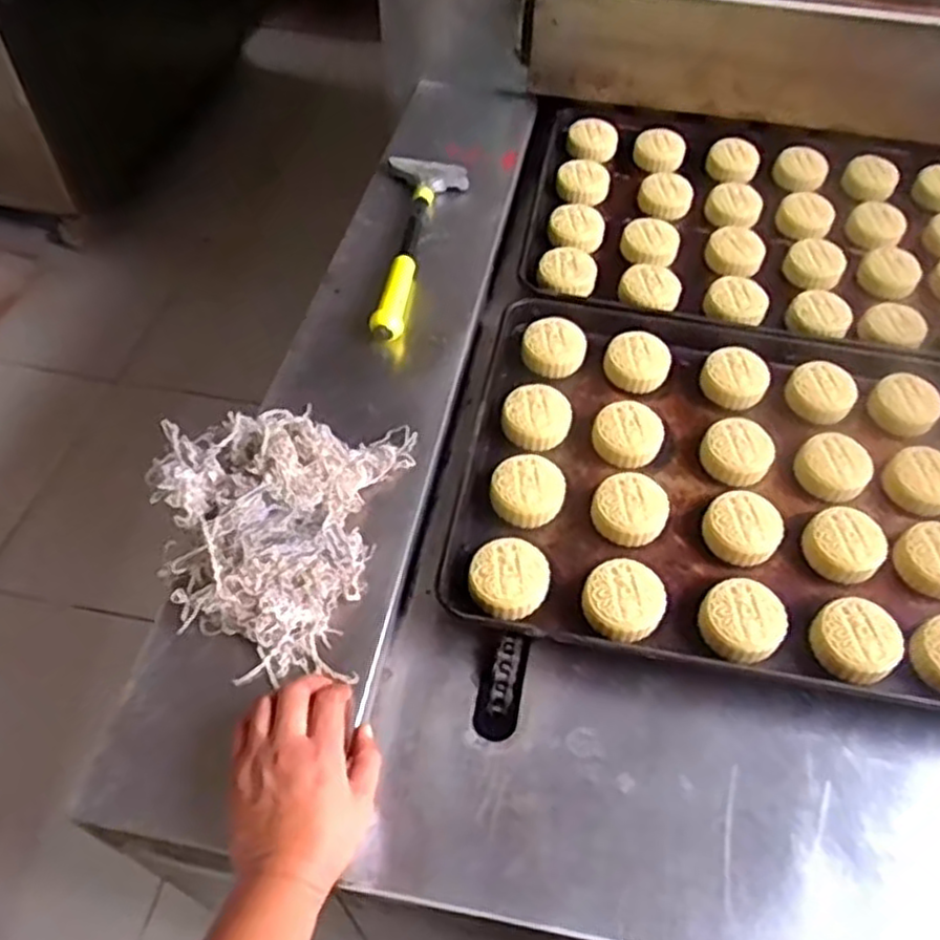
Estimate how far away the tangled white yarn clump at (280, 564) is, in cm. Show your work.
Edge pixels: (277, 407), (277, 686)
True span ≈ 22.5 cm
Span in the image = 686 - 407 = 279 px
Focal length ≈ 770 px
Distance = focal length × true span / span in the image = 770 × 22.5 / 279 = 62.1 cm
